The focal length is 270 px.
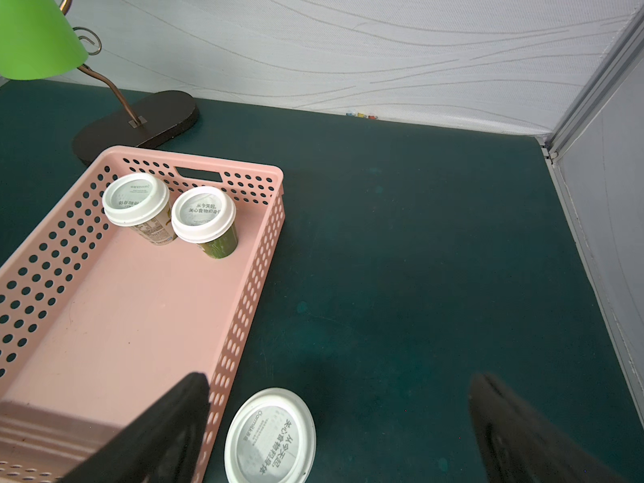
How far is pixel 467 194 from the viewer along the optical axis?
1.482 feet

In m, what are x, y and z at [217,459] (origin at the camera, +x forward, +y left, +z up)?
(0.276, 0.102, -0.200)

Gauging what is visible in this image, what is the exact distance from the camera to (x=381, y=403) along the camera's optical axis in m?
0.30

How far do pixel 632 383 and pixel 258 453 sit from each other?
1.372 feet

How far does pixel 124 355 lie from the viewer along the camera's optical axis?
32.9 centimetres

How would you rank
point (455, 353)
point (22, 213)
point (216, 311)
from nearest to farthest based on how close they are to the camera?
point (455, 353) → point (216, 311) → point (22, 213)

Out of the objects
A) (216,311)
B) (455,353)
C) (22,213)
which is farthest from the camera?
(22,213)

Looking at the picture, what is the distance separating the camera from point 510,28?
0.40 metres

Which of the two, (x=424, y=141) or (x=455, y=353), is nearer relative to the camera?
(x=455, y=353)

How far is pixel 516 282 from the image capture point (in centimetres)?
36.7

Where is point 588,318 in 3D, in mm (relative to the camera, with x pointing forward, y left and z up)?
(341, -349, -94)

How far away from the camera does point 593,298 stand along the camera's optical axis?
1.164 ft

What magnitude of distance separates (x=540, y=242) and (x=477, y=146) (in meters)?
0.21

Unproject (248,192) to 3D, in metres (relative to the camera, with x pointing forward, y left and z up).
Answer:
(0.401, 0.107, 0.067)

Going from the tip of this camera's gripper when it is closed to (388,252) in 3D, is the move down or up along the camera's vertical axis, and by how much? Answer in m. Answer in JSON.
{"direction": "up", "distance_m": 0.035}

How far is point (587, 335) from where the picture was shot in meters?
0.33

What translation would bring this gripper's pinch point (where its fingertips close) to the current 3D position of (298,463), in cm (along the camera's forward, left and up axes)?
(11.7, 2.3, -11.0)

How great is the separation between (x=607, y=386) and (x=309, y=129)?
0.57 metres

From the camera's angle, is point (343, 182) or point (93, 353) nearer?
point (93, 353)

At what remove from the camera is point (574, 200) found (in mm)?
439

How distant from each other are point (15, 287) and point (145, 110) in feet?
1.23

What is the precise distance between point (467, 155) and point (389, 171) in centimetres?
16.0

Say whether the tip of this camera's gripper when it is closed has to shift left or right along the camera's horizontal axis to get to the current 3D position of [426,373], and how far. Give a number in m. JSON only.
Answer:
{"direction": "right", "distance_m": 0.117}

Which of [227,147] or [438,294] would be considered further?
[227,147]

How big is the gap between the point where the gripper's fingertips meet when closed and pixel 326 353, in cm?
24.1

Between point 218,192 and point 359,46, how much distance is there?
0.35m

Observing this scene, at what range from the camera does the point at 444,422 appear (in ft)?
0.94
